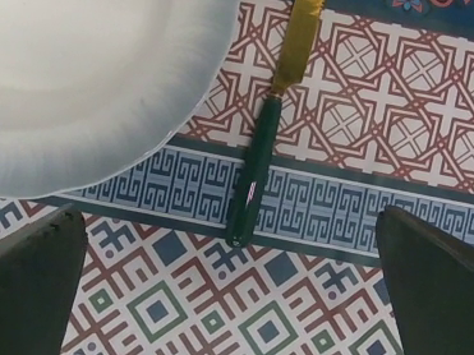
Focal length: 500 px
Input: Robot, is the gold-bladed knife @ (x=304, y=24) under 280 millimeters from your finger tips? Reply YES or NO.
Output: YES
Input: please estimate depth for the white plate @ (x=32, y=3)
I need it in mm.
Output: 257
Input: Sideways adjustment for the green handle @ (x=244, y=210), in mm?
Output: 5 to the right
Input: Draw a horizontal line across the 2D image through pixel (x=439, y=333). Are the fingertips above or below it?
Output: above
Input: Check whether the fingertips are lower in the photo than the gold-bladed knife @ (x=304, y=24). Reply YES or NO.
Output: YES
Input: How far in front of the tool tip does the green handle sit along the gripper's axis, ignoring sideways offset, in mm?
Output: 66
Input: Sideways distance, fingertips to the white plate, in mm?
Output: 105 to the left
